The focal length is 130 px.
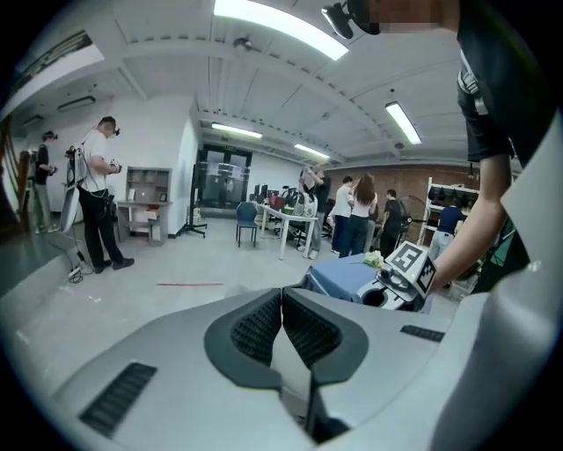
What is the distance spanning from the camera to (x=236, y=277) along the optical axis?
1595 mm

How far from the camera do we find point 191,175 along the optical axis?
3.099 metres

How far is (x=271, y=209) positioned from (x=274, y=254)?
930 millimetres

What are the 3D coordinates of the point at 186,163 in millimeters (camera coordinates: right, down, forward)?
(-2134, -1359, 2541)

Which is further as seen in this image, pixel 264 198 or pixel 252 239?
pixel 264 198

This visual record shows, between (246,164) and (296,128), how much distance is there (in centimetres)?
230.3

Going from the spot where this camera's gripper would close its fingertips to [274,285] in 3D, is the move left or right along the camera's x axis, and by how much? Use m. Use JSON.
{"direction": "left", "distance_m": 0.088}

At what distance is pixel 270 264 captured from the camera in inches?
81.22

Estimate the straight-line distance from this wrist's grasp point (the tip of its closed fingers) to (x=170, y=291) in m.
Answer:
1.638

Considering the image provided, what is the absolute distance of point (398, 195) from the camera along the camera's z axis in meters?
3.028

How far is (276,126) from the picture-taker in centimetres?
318.4

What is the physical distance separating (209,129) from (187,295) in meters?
4.255

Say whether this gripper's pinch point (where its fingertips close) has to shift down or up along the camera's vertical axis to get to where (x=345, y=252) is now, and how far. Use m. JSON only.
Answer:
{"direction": "down", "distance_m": 0.398}

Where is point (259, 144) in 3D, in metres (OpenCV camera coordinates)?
(-0.734, -2.796, 4.365)

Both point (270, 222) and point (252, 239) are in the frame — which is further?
point (270, 222)

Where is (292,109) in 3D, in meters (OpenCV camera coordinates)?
(0.259, -2.429, 2.357)

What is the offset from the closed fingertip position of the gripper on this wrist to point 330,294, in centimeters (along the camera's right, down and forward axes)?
(24.1, 30.6, 48.9)

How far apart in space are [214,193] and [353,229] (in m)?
4.548

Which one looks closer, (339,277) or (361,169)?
(339,277)

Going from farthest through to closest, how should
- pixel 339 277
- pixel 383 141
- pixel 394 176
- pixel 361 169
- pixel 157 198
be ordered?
pixel 361 169
pixel 394 176
pixel 383 141
pixel 157 198
pixel 339 277

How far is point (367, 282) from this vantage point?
62.0 cm

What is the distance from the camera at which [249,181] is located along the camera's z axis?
4.707m

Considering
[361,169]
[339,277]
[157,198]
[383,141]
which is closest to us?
[339,277]

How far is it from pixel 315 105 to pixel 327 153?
2271mm

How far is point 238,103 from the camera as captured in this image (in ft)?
7.336

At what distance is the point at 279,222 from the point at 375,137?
3889mm

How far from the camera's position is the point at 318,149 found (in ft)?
13.124
